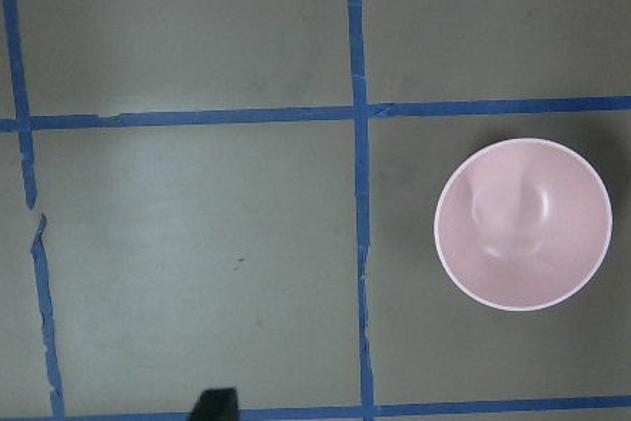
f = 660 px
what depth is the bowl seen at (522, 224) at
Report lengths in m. 0.494 m
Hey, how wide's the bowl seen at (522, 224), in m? 0.118 m
